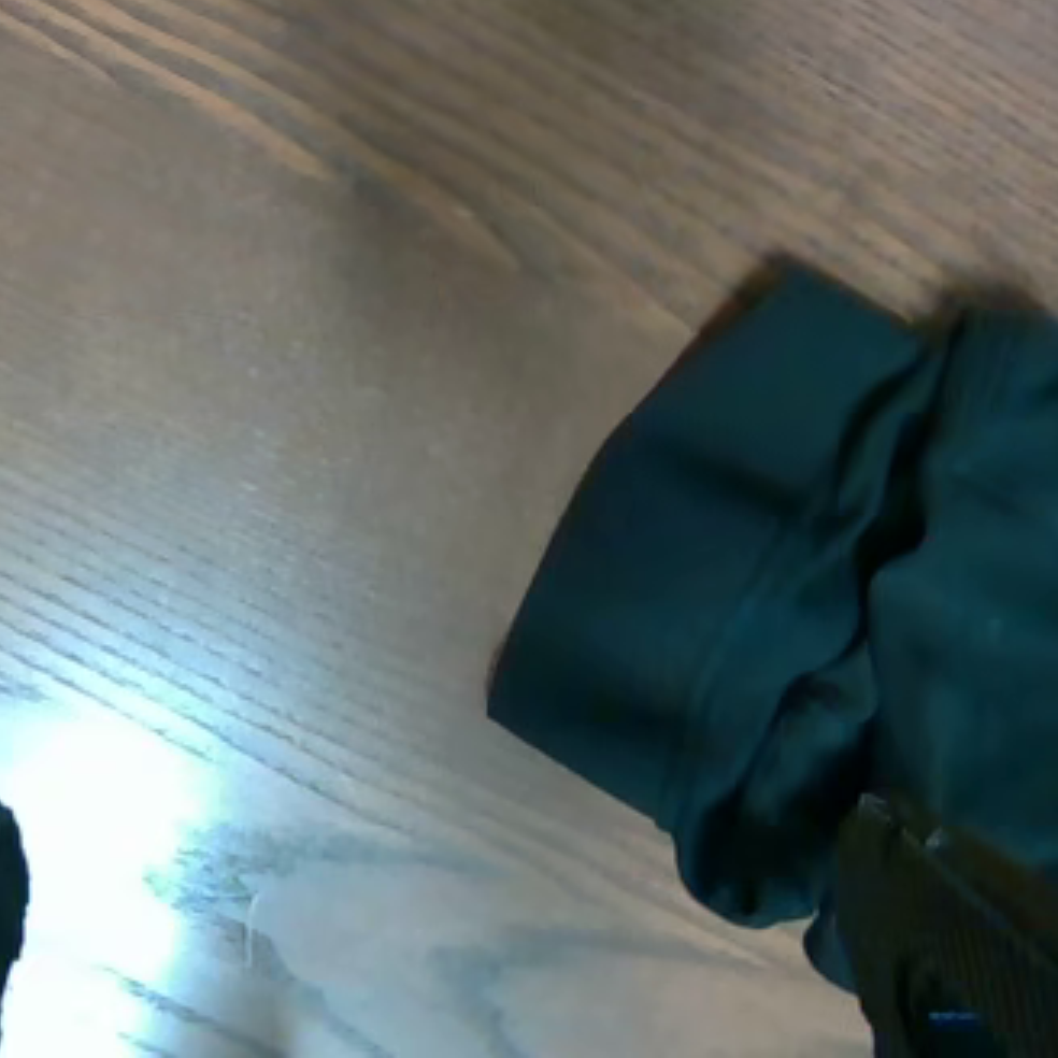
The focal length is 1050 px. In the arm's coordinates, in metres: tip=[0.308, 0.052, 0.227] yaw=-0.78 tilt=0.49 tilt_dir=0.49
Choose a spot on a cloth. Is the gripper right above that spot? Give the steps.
Cloth: at (911, 585)
Where the gripper would land: (312, 589)
Offset right in the picture ≈ 0.185 m
Offset up in the picture ≈ 0.003 m
Picture right, in the arm's axes = (cos(yaw), sin(yaw)) = (cos(-0.78), sin(-0.78)) = (0.711, -0.703)
Picture up, in the arm's axes = (-sin(yaw), cos(yaw)) = (0.703, 0.711)
Move = offset right · picture right + offset up · picture up = 0.185 · (0.711, -0.703) + 0.003 · (0.703, 0.711) = (0.134, -0.128) m
Goal = tip + move = (0.308, 0.052) + (0.134, -0.128) = (0.442, -0.076) m
Distance to move = √(0.134² + (-0.128)²) = 0.185 m
Lined up (within 0.02 m)? 0.185 ≥ 0.02, so no
